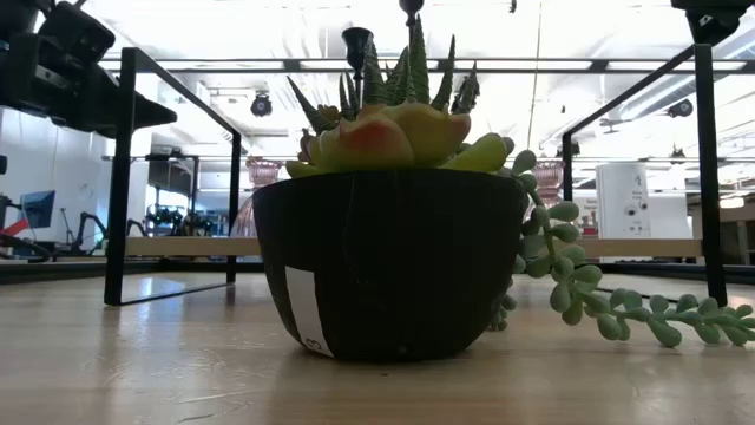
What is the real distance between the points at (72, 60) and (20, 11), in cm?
6.7
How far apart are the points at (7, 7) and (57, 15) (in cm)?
5.4
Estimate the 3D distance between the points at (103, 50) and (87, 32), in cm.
3.3
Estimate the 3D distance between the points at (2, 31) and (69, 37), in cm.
7.5
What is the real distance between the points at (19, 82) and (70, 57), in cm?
10.2
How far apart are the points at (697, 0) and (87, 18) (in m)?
0.617
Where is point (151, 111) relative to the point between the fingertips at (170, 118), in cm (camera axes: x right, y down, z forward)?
-1.3, -0.4, -1.2
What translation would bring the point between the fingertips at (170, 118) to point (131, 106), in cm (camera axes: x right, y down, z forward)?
-2.9, -0.7, -1.9
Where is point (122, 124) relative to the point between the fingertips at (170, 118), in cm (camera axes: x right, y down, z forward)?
-3.8, 1.1, -2.1
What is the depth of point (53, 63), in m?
0.365
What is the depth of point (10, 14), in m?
0.375
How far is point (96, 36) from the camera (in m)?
0.397
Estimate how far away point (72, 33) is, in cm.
37.1
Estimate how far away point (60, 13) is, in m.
0.368
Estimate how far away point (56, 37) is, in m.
0.368
